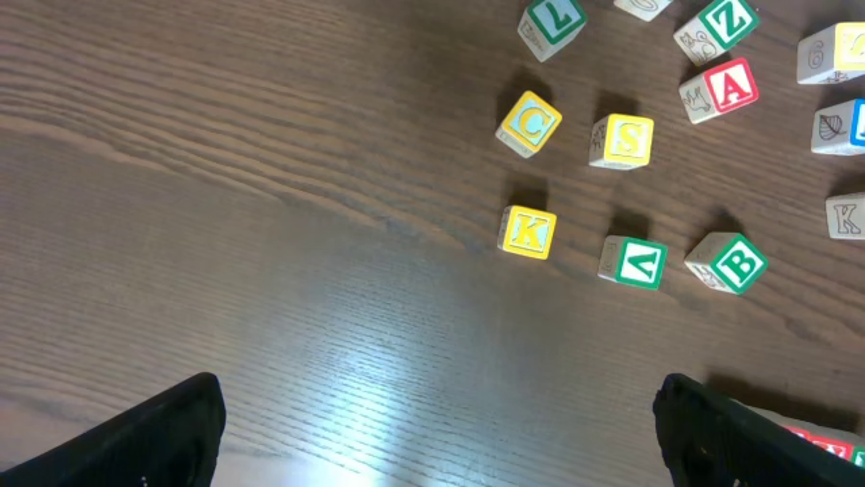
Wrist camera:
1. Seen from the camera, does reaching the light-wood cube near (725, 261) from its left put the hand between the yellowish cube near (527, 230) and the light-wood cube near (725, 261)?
yes
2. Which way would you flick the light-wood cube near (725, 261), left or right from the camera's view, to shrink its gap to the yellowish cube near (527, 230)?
left
